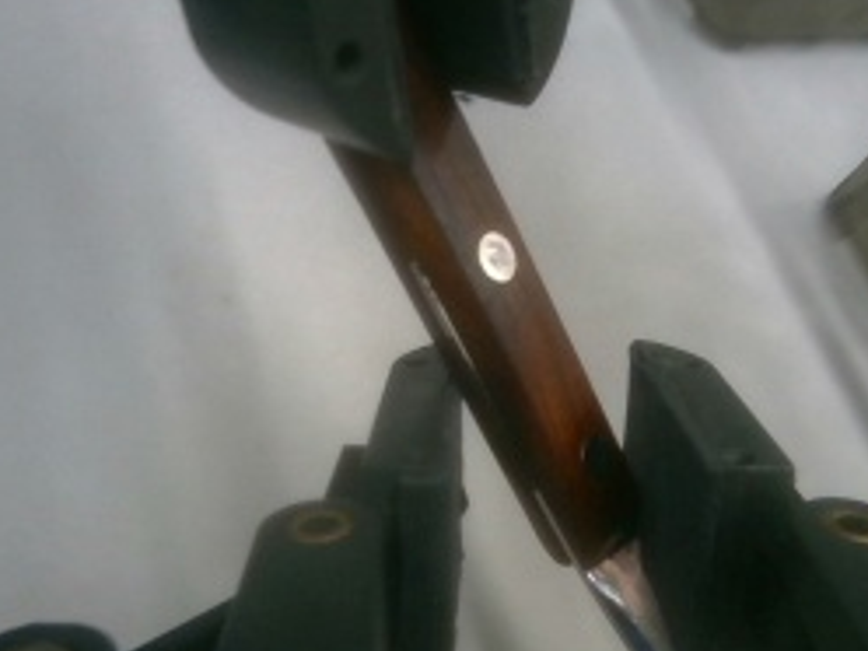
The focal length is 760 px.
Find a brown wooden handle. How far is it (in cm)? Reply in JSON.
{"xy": [432, 201], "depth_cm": 8.0}
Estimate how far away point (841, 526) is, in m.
0.067
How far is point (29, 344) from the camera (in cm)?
13.4
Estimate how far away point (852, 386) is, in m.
0.180
